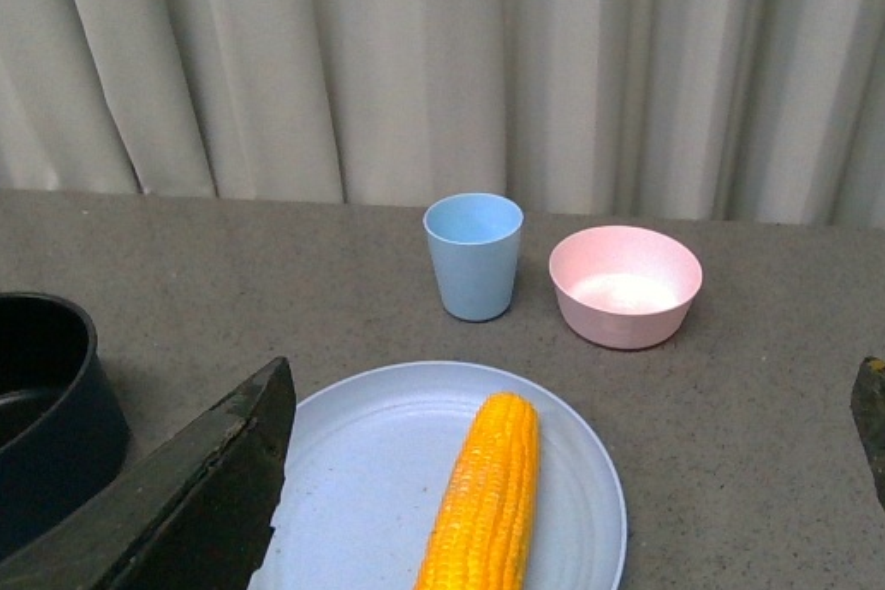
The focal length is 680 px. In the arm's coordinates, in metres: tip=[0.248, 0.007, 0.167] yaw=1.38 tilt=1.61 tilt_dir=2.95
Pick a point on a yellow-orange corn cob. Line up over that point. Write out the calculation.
Yellow-orange corn cob: pixel (475, 563)
Where the gripper would land: below the picture
Gap right in the picture ≈ -0.028 m
Gap up in the picture ≈ 0.126 m
Picture right, in the arm's axes = (cos(yaw), sin(yaw)) = (cos(1.38), sin(1.38)) = (0.190, 0.982)
Picture up, in the arm's axes = (-sin(yaw), cos(yaw)) = (-0.982, 0.190)
Move = gap right * picture right + gap up * picture up = -0.028 * (0.190, 0.982) + 0.126 * (-0.982, 0.190) = (-0.129, -0.004) m
New position = tip + move = (0.248, 0.007) + (-0.129, -0.004) = (0.119, 0.003) m
Length of the move = sqrt((-0.129)^2 + (-0.004)^2) = 0.129 m
Lined up before moving (within 0.02 m)? 0.129 >= 0.02, so no
